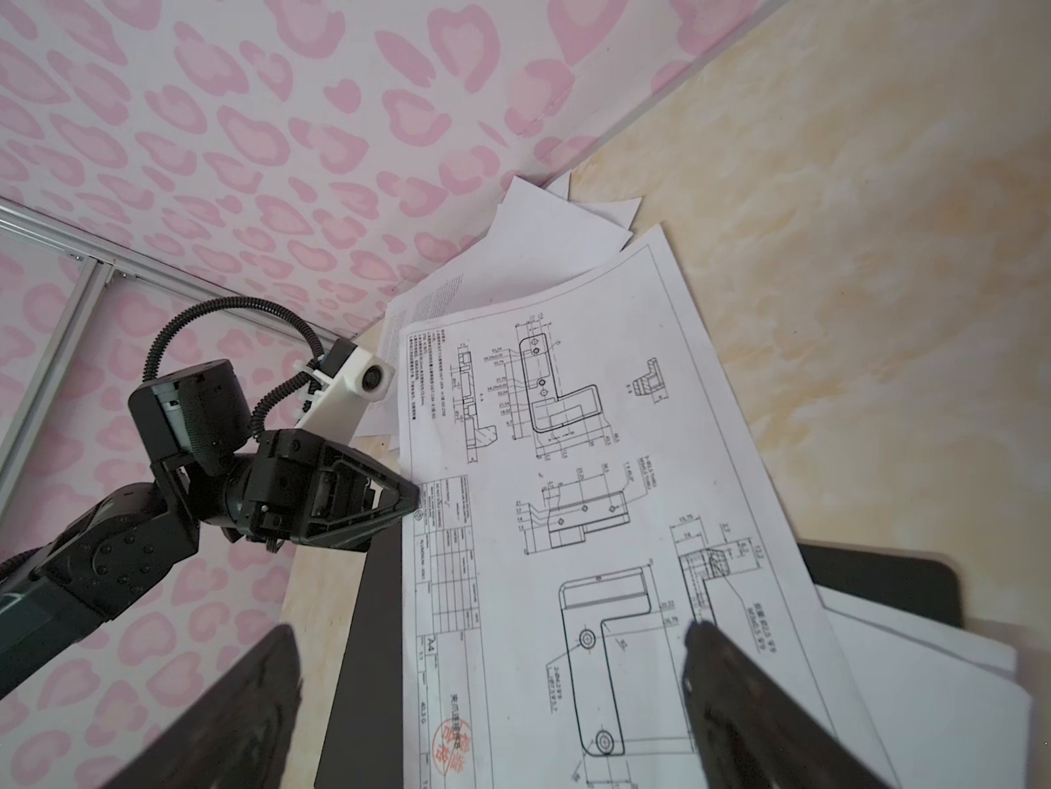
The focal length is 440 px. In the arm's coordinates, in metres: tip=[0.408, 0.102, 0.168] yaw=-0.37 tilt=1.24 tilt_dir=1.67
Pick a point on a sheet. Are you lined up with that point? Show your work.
Sheet: pixel (595, 527)
Where the gripper would land if lowered vertically: (792, 658)
Gap right in the image ≈ -0.078 m
Gap up in the image ≈ 0.063 m
Image right, in the arm's axes = (cos(yaw), sin(yaw)) = (cos(-0.37), sin(-0.37)) = (0.932, -0.362)
Image up, in the arm's axes = (-sin(yaw), cos(yaw)) = (0.362, 0.932)
Move = gap right × image right + gap up × image up = -0.078 × (0.932, -0.362) + 0.063 × (0.362, 0.932) = (-0.050, 0.087) m
Goal = tip + move = (0.408, 0.102) + (-0.050, 0.087) = (0.358, 0.189) m
Length of the move = √((-0.050)² + 0.087²) = 0.100 m
Lined up (within 0.02 m)? 0.100 ≥ 0.02, so no
